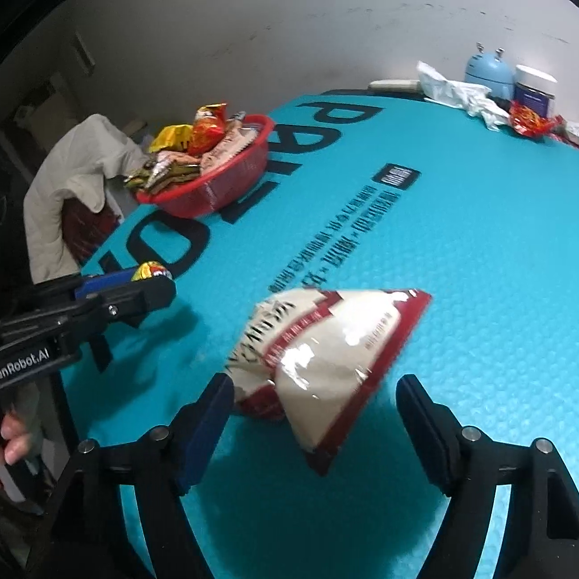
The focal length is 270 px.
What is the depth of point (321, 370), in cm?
10.5
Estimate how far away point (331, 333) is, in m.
0.11
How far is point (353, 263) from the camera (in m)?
0.19
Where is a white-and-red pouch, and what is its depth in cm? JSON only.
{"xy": [321, 351], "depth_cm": 10.7}
